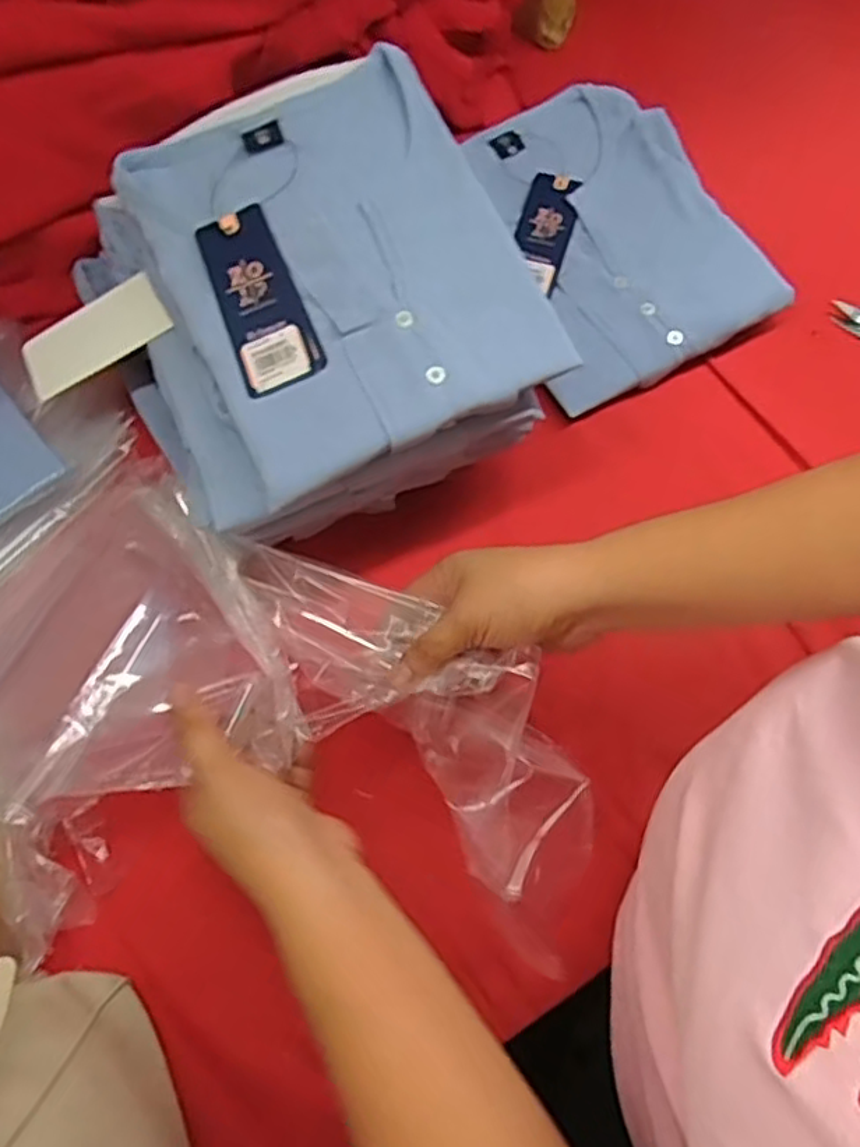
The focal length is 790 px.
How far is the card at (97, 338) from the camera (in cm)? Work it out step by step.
Edge pixels: (29, 378), (158, 299)
Actual size ≈ 10.0 cm
Apparent size = √((158 − 29)² + (378 − 299)²) = 151 px
Distance = focal length × actual size / apparent size = 790 × 10.0 / 151 = 52.3 cm
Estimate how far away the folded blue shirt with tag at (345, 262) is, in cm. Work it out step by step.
Edge pixels: (246, 116), (404, 487)
Actual size ≈ 24.7 cm
Apparent size = √((404 − 246)² + (487 − 116)²) = 403 px
Distance = focal length × actual size / apparent size = 790 × 24.7 / 403 = 48.4 cm
